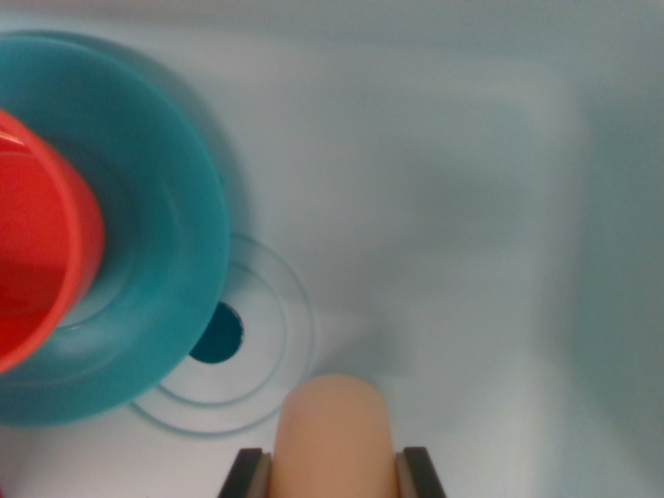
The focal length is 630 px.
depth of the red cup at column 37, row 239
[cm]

about 16.7 centimeters

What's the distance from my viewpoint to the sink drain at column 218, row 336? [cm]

about 17.9 centimeters

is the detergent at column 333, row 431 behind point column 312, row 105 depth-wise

no

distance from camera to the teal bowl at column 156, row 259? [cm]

about 16.6 centimeters

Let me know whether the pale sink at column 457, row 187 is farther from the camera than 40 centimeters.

no

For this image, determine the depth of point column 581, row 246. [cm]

about 17.1 centimeters

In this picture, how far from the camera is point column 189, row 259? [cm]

about 16.6 centimeters

